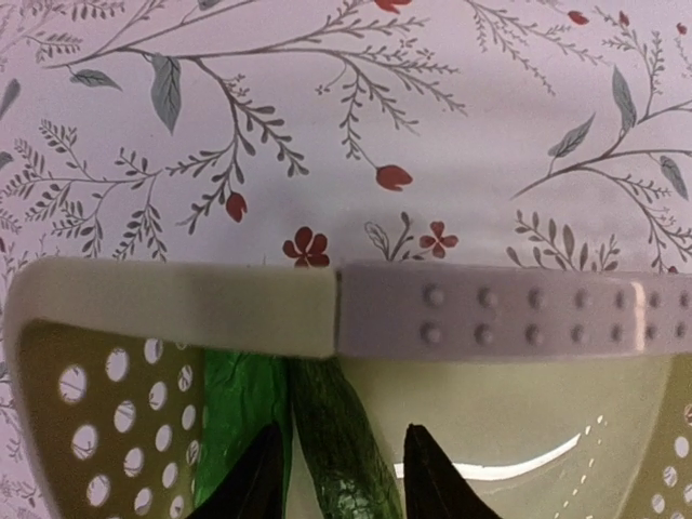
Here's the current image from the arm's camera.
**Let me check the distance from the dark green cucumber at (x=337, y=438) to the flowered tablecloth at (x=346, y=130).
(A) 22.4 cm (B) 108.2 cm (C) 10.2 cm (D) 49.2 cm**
C

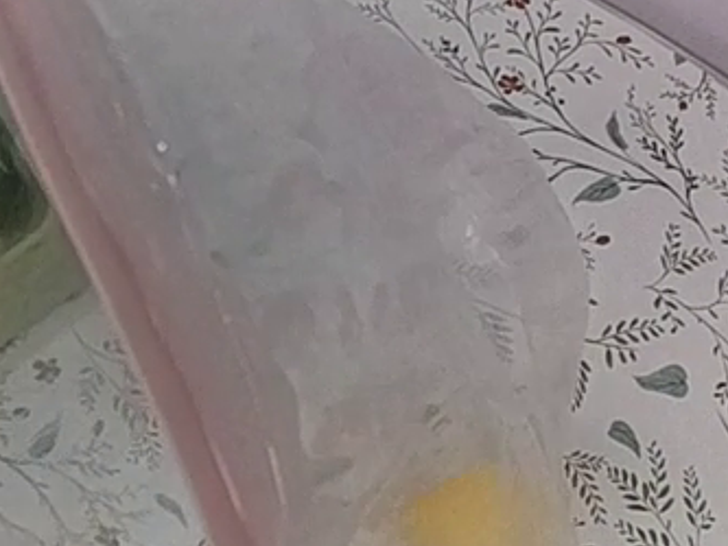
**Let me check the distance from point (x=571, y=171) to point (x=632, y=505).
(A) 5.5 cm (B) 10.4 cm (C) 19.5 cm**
C

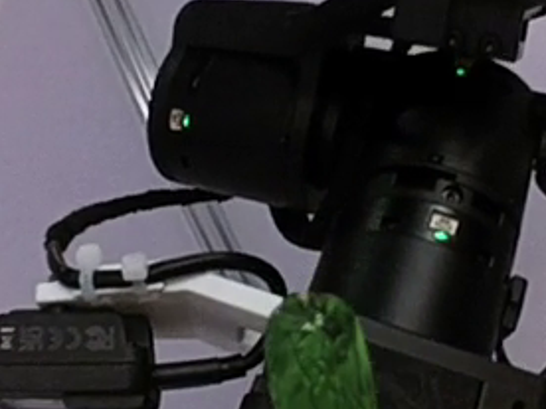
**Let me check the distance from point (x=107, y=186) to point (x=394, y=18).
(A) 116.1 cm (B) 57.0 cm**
B

